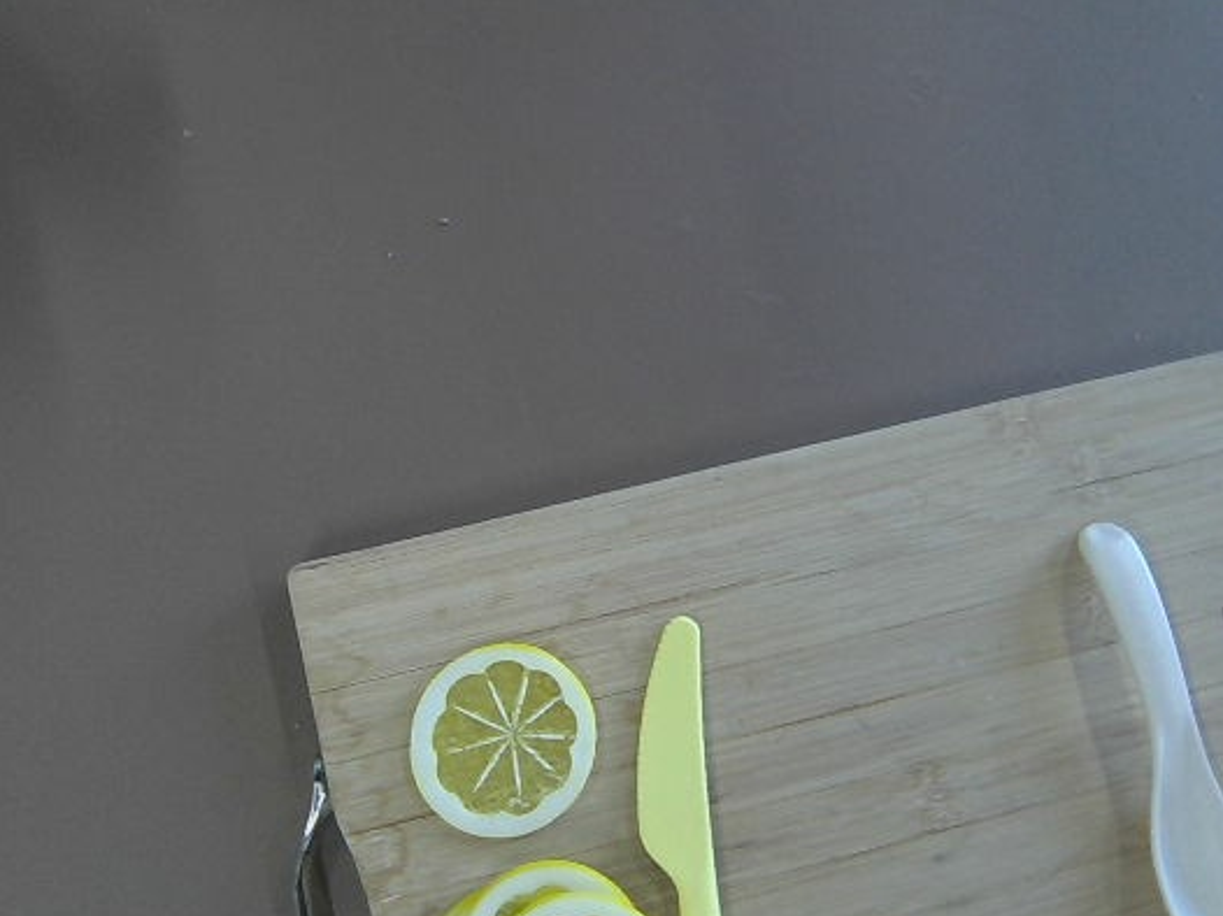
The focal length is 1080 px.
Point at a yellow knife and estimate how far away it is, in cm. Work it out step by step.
Position in the image: (670, 752)
Edge pixels: (637, 812), (707, 806)
Span in the image = sqrt((707 - 637)^2 + (812 - 806)^2) = 70 px
True span: about 2.2 cm
Distance from the camera = focal length * true span / span in the image = 1080 * 2.2 / 70 = 33.9 cm
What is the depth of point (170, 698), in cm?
34.2
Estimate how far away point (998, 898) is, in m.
0.347
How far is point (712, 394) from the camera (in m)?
0.370
